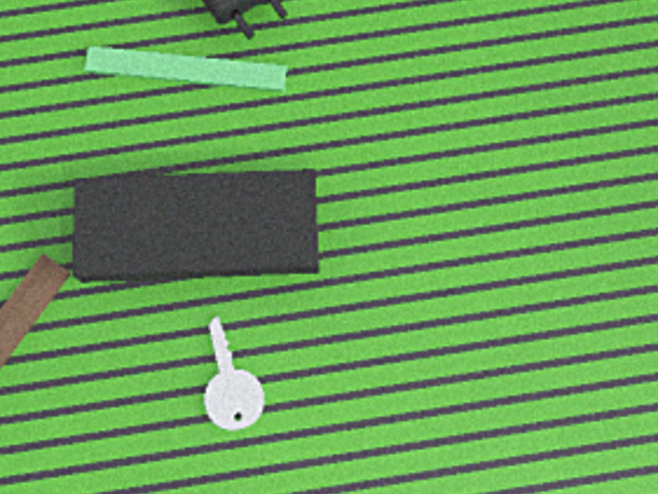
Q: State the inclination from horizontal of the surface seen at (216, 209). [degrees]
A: ~0 deg
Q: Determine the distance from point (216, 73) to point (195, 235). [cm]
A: ~8.4 centimetres
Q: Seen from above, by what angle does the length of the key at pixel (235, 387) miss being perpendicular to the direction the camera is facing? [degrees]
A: ~57 deg
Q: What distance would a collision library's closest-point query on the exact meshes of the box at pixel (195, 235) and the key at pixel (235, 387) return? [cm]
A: ~1.8 centimetres
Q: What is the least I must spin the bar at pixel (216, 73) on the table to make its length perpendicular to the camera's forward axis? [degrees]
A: ~6 deg
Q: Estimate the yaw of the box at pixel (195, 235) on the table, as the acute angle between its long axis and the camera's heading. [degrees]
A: ~86 deg
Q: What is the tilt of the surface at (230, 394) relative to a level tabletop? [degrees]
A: ~0 deg
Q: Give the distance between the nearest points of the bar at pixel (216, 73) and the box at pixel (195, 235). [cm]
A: ~4.4 centimetres
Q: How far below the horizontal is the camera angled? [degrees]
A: ~80 deg
